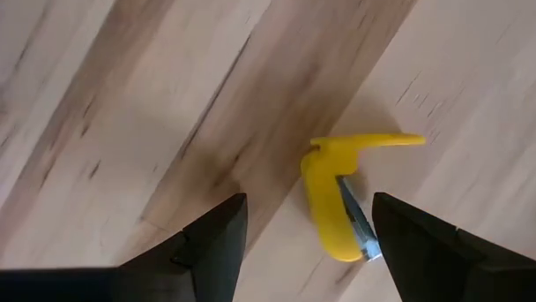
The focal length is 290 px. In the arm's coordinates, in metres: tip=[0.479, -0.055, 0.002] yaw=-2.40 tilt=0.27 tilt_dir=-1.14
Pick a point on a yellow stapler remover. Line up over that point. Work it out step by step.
Yellow stapler remover: at (349, 241)
Where the gripper would land: (315, 203)
Offset right in the image ≈ 0.011 m
Offset up in the image ≈ -0.012 m
Image right, in the arm's axes = (cos(yaw), sin(yaw)) = (cos(-2.40), sin(-2.40)) = (-0.737, -0.675)
Image up, in the arm's axes = (-sin(yaw), cos(yaw)) = (0.675, -0.737)
Move = offset right * image right + offset up * image up = 0.011 * (-0.737, -0.675) + (-0.012) * (0.675, -0.737) = (-0.016, 0.001) m
New position = tip + move = (0.479, -0.055) + (-0.016, 0.001) = (0.463, -0.054) m
Distance to move = sqrt((-0.016)^2 + 0.001^2) = 0.016 m
Lined up already (within 0.02 m)? 0.016 < 0.02, so yes
